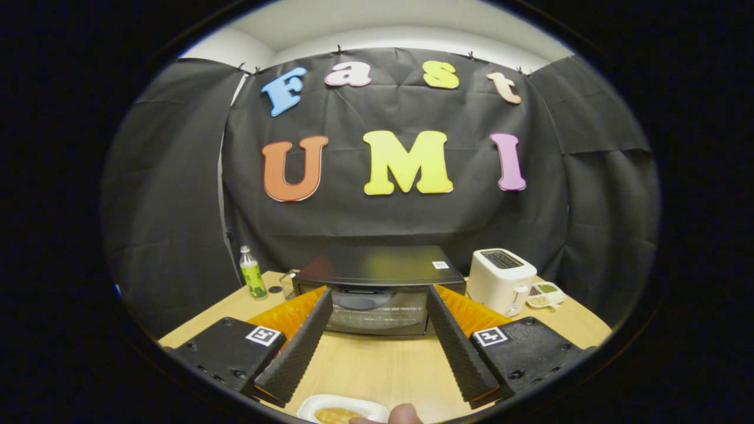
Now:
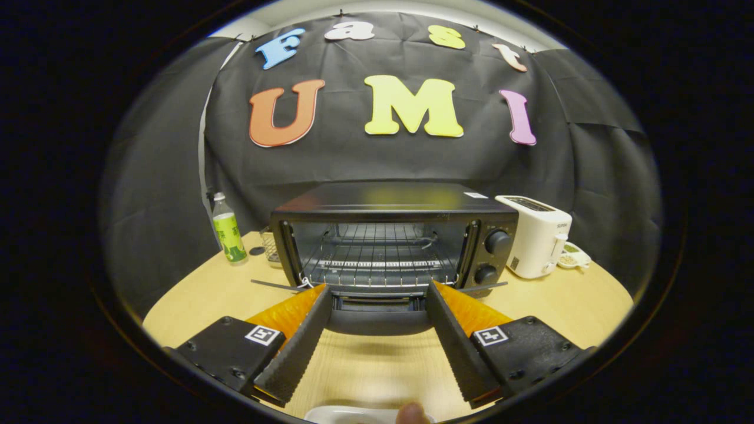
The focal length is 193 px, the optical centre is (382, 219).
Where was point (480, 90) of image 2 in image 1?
[472, 137]
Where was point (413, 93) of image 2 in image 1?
[407, 150]
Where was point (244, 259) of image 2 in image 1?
[265, 296]
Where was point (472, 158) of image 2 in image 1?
[460, 211]
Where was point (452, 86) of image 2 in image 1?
[444, 137]
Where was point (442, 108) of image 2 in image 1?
[434, 163]
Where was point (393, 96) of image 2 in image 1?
[389, 155]
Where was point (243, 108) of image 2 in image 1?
[256, 158]
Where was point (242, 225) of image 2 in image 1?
[260, 264]
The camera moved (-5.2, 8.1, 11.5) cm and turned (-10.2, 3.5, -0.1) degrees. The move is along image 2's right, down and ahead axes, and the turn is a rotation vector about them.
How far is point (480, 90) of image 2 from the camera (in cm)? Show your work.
In image 1: (472, 137)
Lens distortion: too large to triangulate
Depth ≈ 52.2 cm
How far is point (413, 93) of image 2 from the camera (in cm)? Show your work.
In image 1: (407, 150)
Lens distortion: too large to triangulate
Depth ≈ 54.1 cm
